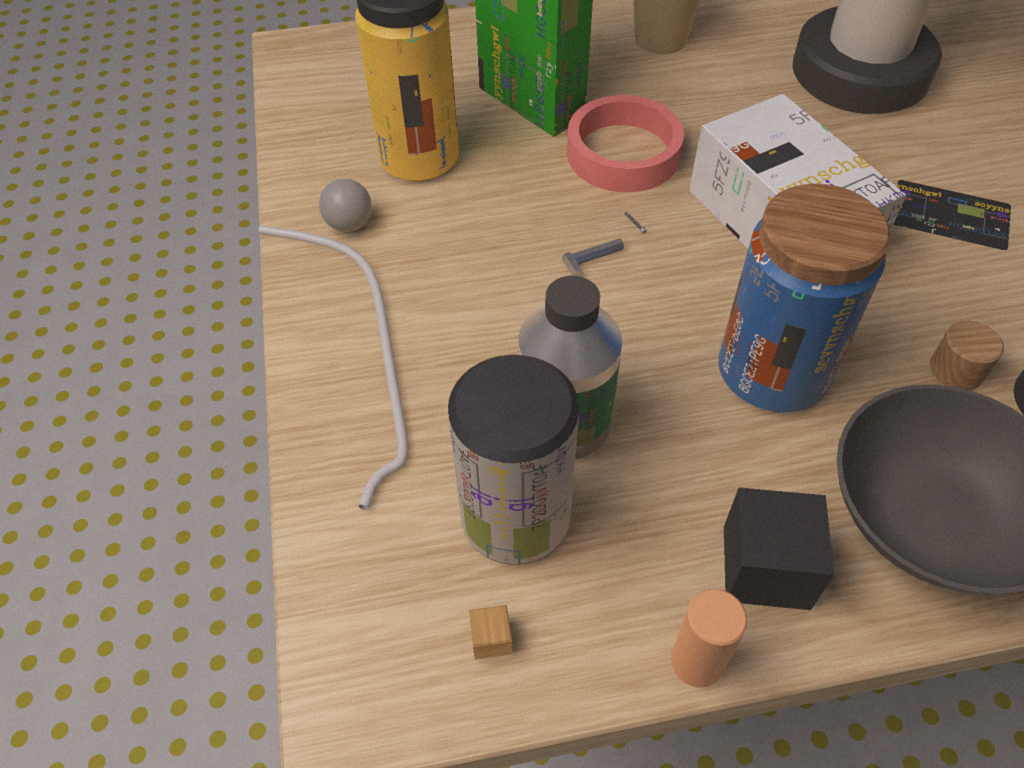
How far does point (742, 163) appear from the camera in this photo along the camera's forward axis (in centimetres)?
64.1

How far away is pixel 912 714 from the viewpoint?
1.07 meters

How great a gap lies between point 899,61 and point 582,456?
0.47 m

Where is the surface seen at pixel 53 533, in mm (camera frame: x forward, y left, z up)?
(1225, 625, -204)

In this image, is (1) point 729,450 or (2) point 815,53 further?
(2) point 815,53

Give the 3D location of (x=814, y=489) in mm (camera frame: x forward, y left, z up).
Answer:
(555, -187, -65)

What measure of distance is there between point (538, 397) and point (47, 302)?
129.5cm

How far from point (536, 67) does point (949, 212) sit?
13.51 inches

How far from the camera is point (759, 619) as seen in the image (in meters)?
0.51

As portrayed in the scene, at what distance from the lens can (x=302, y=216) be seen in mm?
705

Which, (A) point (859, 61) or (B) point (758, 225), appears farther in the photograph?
(A) point (859, 61)

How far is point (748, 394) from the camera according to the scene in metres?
0.58

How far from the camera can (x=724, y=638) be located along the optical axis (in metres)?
0.43

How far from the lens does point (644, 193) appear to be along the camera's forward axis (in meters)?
0.72

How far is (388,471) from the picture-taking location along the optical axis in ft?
1.84

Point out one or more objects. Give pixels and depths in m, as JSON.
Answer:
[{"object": "card", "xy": [954, 215], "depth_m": 0.696}, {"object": "bottle", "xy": [578, 352], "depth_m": 0.497}]

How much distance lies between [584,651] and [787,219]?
265mm

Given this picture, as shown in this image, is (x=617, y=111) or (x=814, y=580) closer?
(x=814, y=580)
